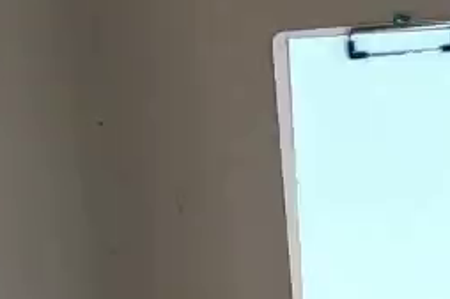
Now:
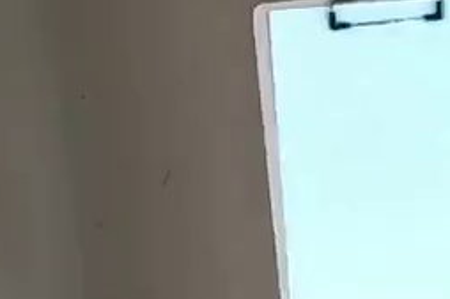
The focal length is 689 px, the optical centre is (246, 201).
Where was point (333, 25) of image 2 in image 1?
[352, 54]
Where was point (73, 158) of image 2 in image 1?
[91, 179]
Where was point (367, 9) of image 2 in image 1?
[385, 40]
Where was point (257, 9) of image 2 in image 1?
[277, 37]
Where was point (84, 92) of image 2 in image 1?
[104, 114]
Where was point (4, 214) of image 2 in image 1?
[21, 233]
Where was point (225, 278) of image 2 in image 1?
out of view
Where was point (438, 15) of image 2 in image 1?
out of view
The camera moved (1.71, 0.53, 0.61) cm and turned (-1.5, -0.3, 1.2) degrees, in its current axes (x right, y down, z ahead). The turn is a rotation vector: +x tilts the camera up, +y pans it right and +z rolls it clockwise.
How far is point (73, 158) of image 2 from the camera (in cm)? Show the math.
In image 1: (91, 179)
Lens distortion: small
Without the rotation = (91, 179) rotated by (1.5, 0.3, -1.2) degrees = (94, 164)
Disparity in x = 94 - 73 = 21 px
Pixels from centre = 94 - 246 = -152 px
Depth = (focal length * move right - pixels from centre * move ahead) / disparity = (689 * 1.71 - (-152) * 0.61) / 21 = (1178.19 - (-92.72)) / 21 = 1270.91 / 21 = 60.5 cm
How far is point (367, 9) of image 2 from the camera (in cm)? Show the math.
In image 1: (385, 40)
Lens distortion: small
Without the rotation = (385, 40) rotated by (1.5, 0.3, -1.2) degrees = (386, 18)
Disparity in x = 386 - 367 = 19 px
Pixels from centre = 386 - 246 = 140 px
Depth = (focal length * move right - pixels from centre * move ahead) / disparity = (689 * 1.71 - 140 * 0.61) / 19 = (1178.19 - 85.4) / 19 = 1092.79 / 19 = 57.5 cm
